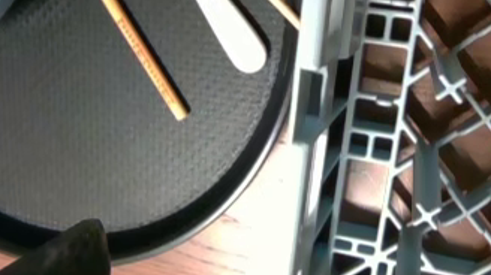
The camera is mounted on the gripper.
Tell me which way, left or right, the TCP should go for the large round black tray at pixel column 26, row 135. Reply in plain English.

The large round black tray at pixel column 26, row 135? left.

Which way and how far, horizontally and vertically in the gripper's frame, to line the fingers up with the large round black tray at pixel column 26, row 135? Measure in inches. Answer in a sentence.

To line the gripper up with the large round black tray at pixel column 26, row 135 in its own frame, it should move 8.0in left and 4.1in down.

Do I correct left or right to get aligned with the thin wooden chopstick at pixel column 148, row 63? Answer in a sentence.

It's left for the thin wooden chopstick at pixel column 148, row 63.

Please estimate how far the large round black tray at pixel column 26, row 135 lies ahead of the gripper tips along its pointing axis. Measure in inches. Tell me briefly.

Roughly 8.6in ahead of the tips.

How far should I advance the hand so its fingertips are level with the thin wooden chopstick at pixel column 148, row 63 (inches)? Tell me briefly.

About 8.2in along the axis.

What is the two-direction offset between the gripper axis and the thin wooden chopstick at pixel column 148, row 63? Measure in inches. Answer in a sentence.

To line the gripper up with the thin wooden chopstick at pixel column 148, row 63 in its own frame, it should move 4.1in left and 1.7in down.

